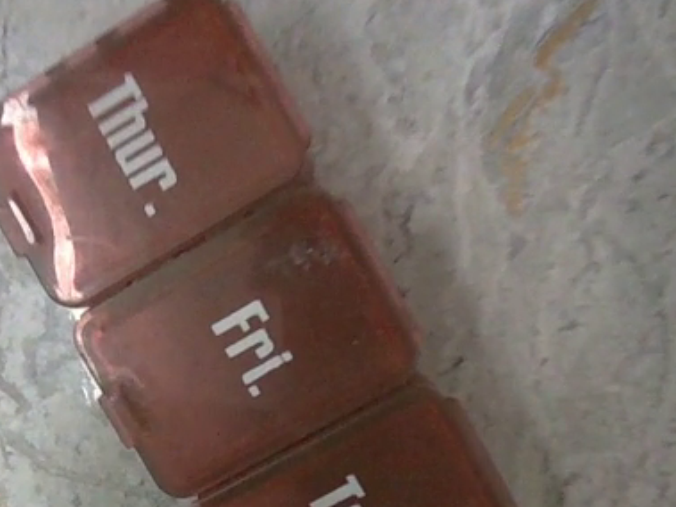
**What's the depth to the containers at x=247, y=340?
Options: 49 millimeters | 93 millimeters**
93 millimeters

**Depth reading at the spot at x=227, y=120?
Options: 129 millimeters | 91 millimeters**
91 millimeters

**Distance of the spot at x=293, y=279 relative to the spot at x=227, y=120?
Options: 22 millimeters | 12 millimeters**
22 millimeters

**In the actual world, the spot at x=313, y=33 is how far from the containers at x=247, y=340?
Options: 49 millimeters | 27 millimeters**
49 millimeters

